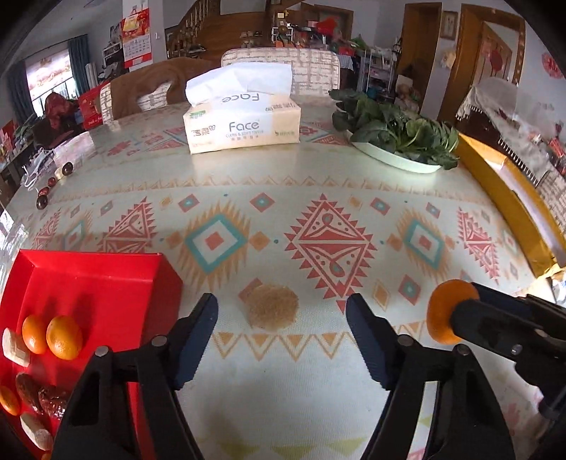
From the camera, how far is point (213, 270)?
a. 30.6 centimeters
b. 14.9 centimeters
b. 14.9 centimeters
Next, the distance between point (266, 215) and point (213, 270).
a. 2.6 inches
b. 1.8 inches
a. 2.6 inches
